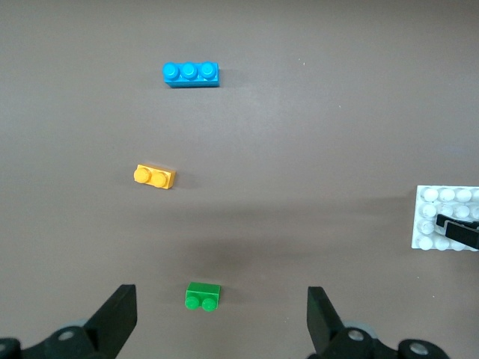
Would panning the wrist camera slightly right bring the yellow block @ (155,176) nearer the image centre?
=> no
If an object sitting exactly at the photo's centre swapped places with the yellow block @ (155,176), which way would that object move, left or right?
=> left
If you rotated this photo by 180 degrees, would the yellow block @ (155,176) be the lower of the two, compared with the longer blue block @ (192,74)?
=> no
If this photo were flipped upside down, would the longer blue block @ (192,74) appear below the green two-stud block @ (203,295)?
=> yes
